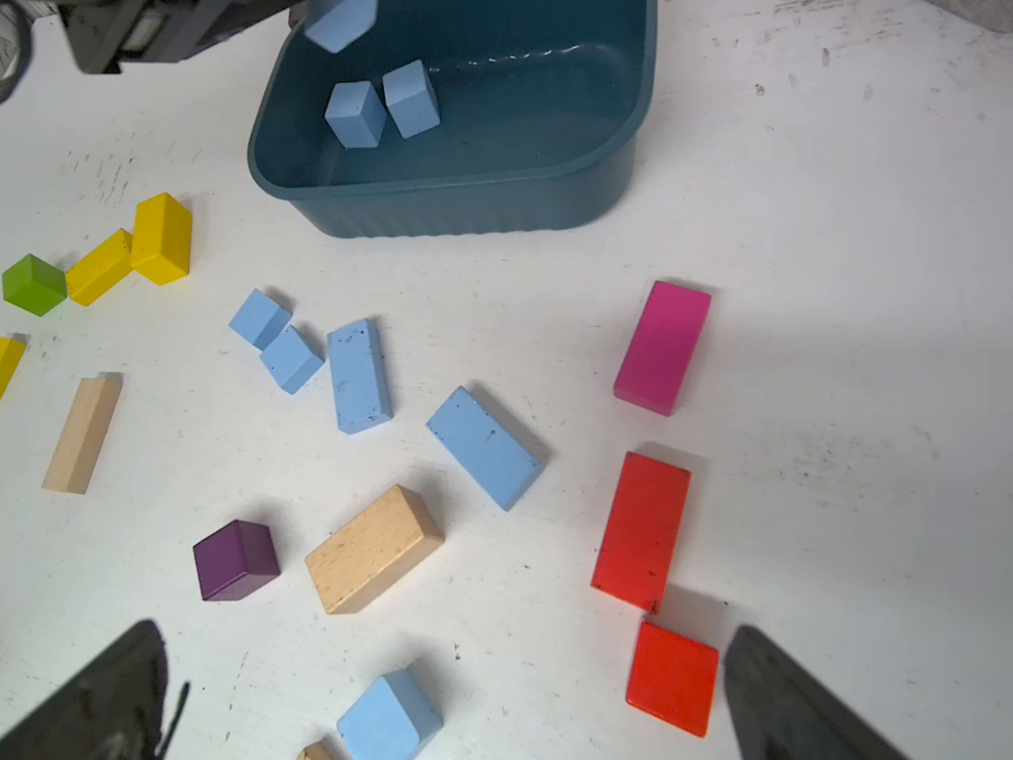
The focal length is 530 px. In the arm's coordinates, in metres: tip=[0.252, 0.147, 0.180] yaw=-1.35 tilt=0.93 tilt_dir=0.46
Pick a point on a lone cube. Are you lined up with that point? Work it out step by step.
Lone cube: pixel (390, 725)
Where the gripper would land if lowered straight down: (565, 633)
Gap right in the picture ≈ -0.074 m
Gap up in the picture ≈ -0.035 m
Picture right, in the arm's axes = (cos(yaw), sin(yaw)) = (cos(-1.35), sin(-1.35)) = (0.219, -0.976)
Picture up, in the arm's axes = (-sin(yaw), cos(yaw)) = (0.976, 0.219)
Move = gap right * picture right + gap up * picture up = -0.074 * (0.219, -0.976) + (-0.035) * (0.976, 0.219) = (-0.050, 0.065) m
Target = tip + move = (0.252, 0.147) + (-0.050, 0.065) = (0.202, 0.212) m
Length of the move = sqrt((-0.050)^2 + 0.065^2) = 0.082 m
Lined up (within 0.02 m)? 0.082 >= 0.02, so no
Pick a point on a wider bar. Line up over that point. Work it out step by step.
Wider bar: pixel (482, 449)
Where the gripper would land if lowered straight down: (565, 633)
Gap right in the picture ≈ -0.033 m
Gap up in the picture ≈ 0.079 m
Picture right, in the arm's axes = (cos(yaw), sin(yaw)) = (cos(-1.35), sin(-1.35)) = (0.219, -0.976)
Picture up, in the arm's axes = (-sin(yaw), cos(yaw)) = (0.976, 0.219)
Move = gap right * picture right + gap up * picture up = -0.033 * (0.219, -0.976) + 0.079 * (0.976, 0.219) = (0.070, 0.050) m
Target = tip + move = (0.252, 0.147) + (0.070, 0.050) = (0.322, 0.197) m
Length of the move = sqrt(0.070^2 + 0.050^2) = 0.086 m
Already lined up (within 0.02 m)? 0.086 >= 0.02, so no
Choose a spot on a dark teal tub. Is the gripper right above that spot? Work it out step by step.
Dark teal tub: pixel (466, 204)
Where the gripper would land if lowered straight down: (565, 633)
Gap right in the picture ≈ -0.032 m
Gap up in the picture ≈ 0.204 m
Picture right, in the arm's axes = (cos(yaw), sin(yaw)) = (cos(-1.35), sin(-1.35)) = (0.219, -0.976)
Picture up, in the arm's axes = (-sin(yaw), cos(yaw)) = (0.976, 0.219)
Move = gap right * picture right + gap up * picture up = -0.032 * (0.219, -0.976) + 0.204 * (0.976, 0.219) = (0.192, 0.076) m
Target = tip + move = (0.252, 0.147) + (0.192, 0.076) = (0.444, 0.223) m
Length of the move = sqrt(0.192^2 + 0.076^2) = 0.206 m
Lined up (within 0.02 m)? 0.206 >= 0.02, so no
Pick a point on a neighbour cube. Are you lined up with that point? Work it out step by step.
Neighbour cube: pixel (291, 360)
Where the gripper would land if lowered straight down: (565, 633)
Gap right in the picture ≈ -0.156 m
Gap up in the picture ≈ 0.142 m
Picture right, in the arm's axes = (cos(yaw), sin(yaw)) = (cos(-1.35), sin(-1.35)) = (0.219, -0.976)
Picture up, in the arm's axes = (-sin(yaw), cos(yaw)) = (0.976, 0.219)
Move = gap right * picture right + gap up * picture up = -0.156 * (0.219, -0.976) + 0.142 * (0.976, 0.219) = (0.104, 0.183) m
Target = tip + move = (0.252, 0.147) + (0.104, 0.183) = (0.356, 0.330) m
Length of the move = sqrt(0.104^2 + 0.183^2) = 0.210 m
Lined up (within 0.02 m)? 0.210 >= 0.02, so no
